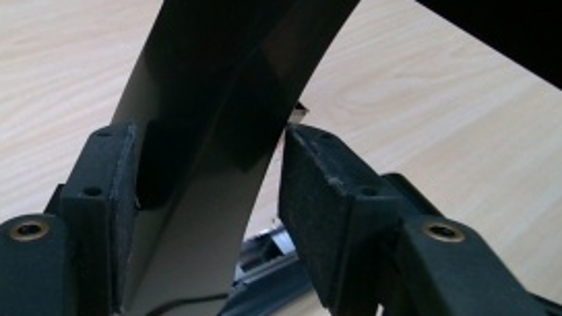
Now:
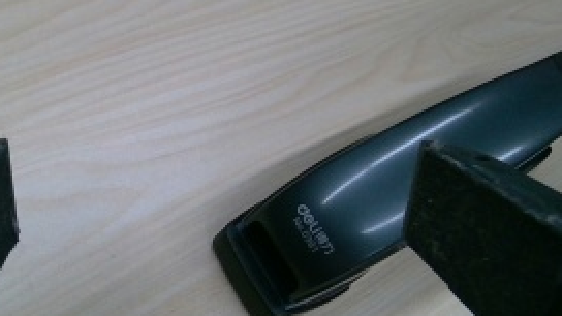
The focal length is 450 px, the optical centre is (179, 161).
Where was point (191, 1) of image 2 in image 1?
[74, 103]
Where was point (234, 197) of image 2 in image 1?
hidden
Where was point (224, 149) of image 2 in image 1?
hidden
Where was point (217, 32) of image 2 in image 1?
[97, 128]
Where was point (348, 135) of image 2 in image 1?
hidden
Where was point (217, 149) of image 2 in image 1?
hidden
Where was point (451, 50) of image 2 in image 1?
[334, 115]
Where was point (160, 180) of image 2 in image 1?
hidden
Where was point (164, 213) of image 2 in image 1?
hidden
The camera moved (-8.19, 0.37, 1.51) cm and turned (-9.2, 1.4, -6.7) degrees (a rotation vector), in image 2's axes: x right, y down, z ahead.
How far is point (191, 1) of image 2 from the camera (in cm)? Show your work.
In image 1: (74, 103)
Lens distortion: small
With the camera's turn undone = (74, 103) rotated by (9.2, -1.4, 6.7) degrees = (70, 14)
Shift in x = 70 - 191 = -121 px
Pixels from centre = 70 - 179 = -109 px
Depth = (focal length · move right - pixels from centre · move ahead) / shift = (450 · (-8.19) - (-109) · 1.51) / (-121) = (-3685.5 - (-164.59)) / (-121) = -3520.91 / (-121) = 29.1 cm
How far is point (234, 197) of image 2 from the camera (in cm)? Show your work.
In image 1: hidden, so can't triangulate
Depth ≈ 22.5 cm
